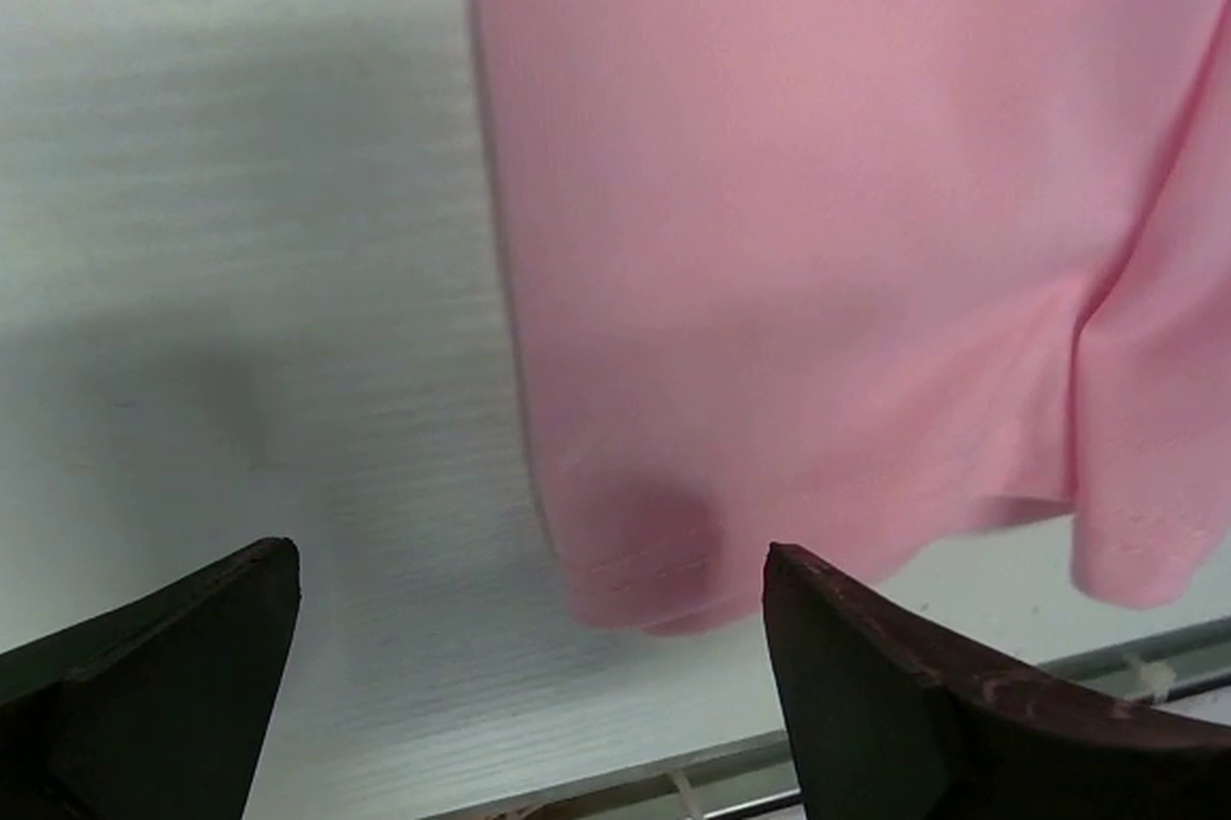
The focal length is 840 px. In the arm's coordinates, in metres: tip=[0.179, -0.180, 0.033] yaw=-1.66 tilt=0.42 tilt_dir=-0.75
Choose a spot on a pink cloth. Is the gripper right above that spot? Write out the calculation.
Pink cloth: pixel (881, 226)
Spot straight below the gripper: (502, 498)
Gap right in the image ≈ 0.072 m
Gap up in the image ≈ 0.050 m
Image right, in the arm's axes = (cos(yaw), sin(yaw)) = (cos(-1.66), sin(-1.66)) = (-0.089, -0.996)
Image up, in the arm's axes = (-sin(yaw), cos(yaw)) = (0.996, -0.089)
Move = gap right × image right + gap up × image up = 0.072 × (-0.089, -0.996) + 0.050 × (0.996, -0.089) = (0.043, -0.076) m
New position = tip + move = (0.179, -0.180) + (0.043, -0.076) = (0.222, -0.256) m
Length of the move = √(0.043² + (-0.076)²) = 0.087 m
Lined up (within 0.02 m)? 0.087 ≥ 0.02, so no
